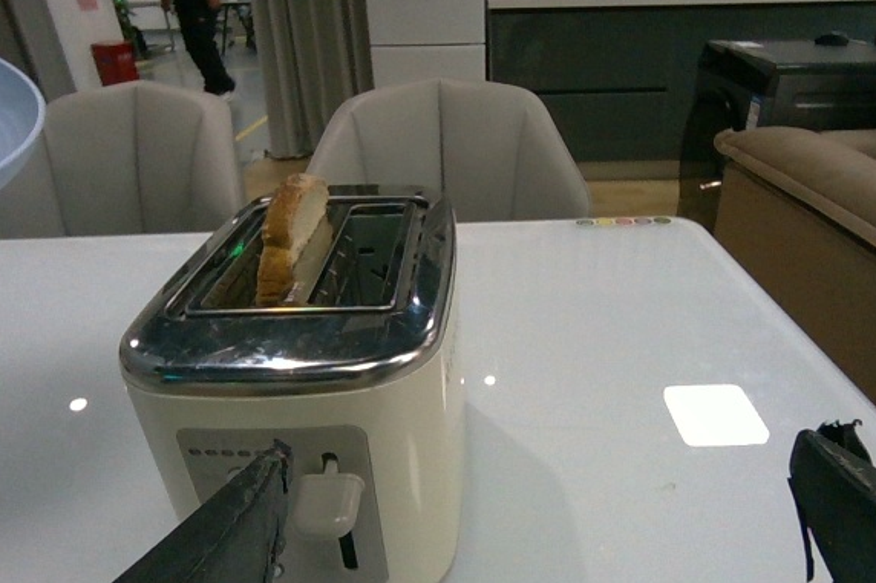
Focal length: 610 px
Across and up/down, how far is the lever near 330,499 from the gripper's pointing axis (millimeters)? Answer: left: 65 millimeters and down: 123 millimeters
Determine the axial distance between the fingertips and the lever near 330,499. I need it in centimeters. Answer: 10.4 centimeters
